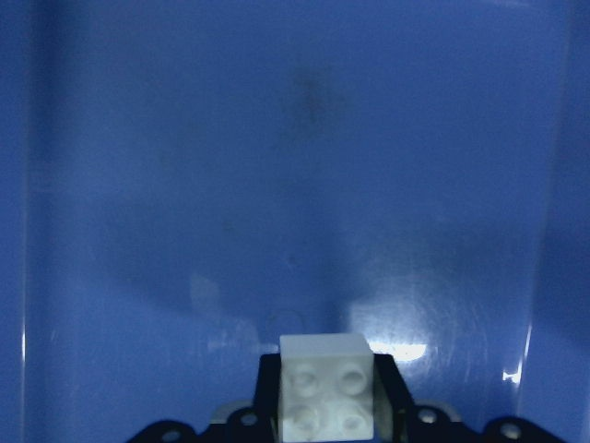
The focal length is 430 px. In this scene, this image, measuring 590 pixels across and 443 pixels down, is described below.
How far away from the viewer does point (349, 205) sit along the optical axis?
18.4 cm

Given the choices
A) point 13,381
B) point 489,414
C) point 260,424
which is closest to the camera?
point 260,424

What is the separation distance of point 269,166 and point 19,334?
0.125 meters

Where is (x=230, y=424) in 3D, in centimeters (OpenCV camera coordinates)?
(-1.7, 5.2, 11.0)

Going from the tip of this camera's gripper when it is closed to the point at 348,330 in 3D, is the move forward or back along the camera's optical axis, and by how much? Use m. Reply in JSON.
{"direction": "forward", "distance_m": 0.029}

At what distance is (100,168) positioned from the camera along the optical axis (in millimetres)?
176

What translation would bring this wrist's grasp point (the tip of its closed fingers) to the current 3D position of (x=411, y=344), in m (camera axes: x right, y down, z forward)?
(0.039, -0.003, 0.032)

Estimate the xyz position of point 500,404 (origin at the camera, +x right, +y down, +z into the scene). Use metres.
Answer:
(0.095, 0.085, 0.199)

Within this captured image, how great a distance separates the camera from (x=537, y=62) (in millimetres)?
184

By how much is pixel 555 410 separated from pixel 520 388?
18mm

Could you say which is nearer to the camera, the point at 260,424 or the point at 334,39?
the point at 260,424

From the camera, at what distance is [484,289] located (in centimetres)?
19.3

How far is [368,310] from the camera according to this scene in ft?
0.620

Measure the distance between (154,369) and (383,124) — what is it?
0.145 m

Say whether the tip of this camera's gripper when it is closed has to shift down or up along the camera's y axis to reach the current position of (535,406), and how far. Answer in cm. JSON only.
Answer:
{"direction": "down", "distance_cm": 2.4}

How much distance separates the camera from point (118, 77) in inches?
6.79

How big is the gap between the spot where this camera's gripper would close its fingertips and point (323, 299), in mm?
36

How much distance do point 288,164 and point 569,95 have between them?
0.124 m

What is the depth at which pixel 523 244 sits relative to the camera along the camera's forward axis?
192 millimetres

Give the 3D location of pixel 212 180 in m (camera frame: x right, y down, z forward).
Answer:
(-0.036, -0.018, 0.179)

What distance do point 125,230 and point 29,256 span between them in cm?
4.0

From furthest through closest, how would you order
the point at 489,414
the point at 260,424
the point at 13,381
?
the point at 489,414
the point at 13,381
the point at 260,424

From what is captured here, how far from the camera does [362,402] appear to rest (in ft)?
0.491

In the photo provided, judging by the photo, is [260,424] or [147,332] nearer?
[260,424]

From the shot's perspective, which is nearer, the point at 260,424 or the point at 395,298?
the point at 260,424

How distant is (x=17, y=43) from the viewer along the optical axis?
16.2 cm
